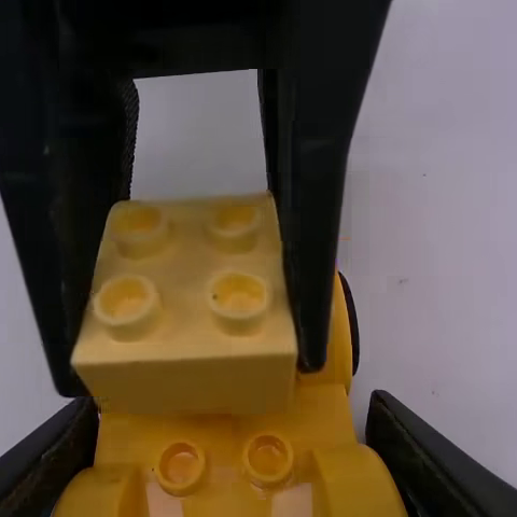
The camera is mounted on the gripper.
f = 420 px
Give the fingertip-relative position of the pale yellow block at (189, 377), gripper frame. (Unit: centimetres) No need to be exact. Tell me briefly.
Approximately 1 centimeter left, 3 centimeters up and 2 centimeters back.
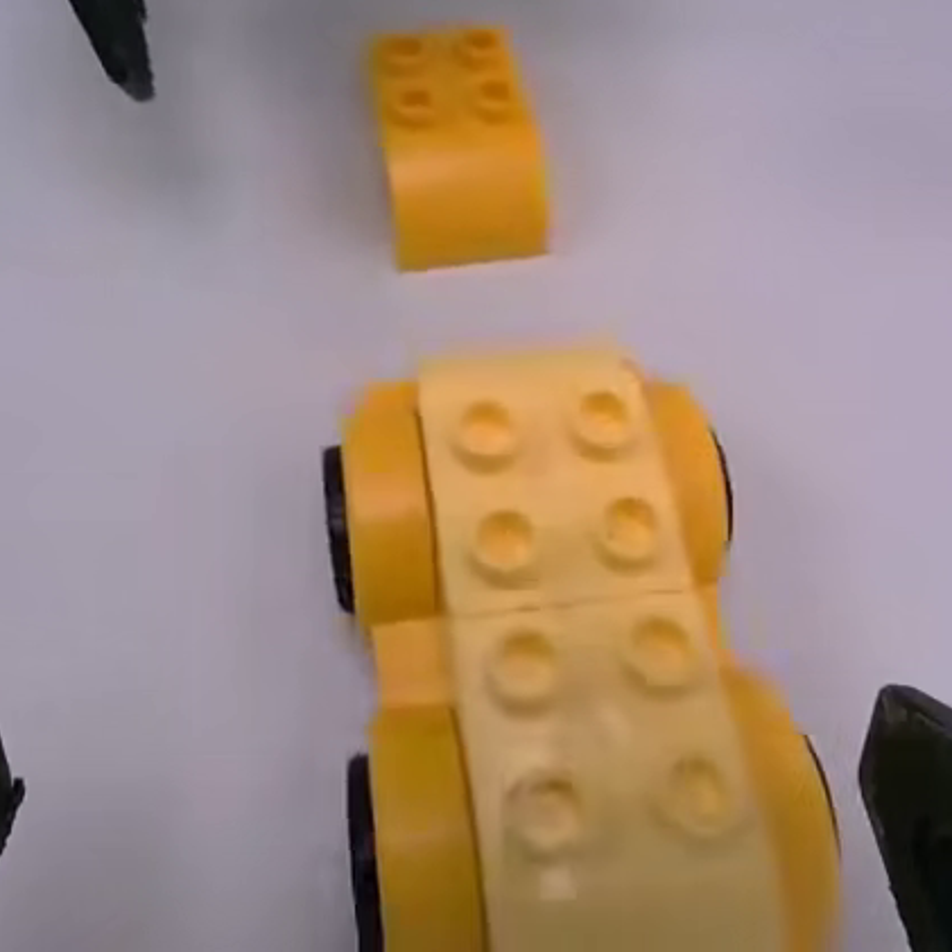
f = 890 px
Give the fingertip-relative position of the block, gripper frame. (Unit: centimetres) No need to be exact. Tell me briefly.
Approximately 1 centimeter right, 4 centimeters up and 11 centimeters forward.
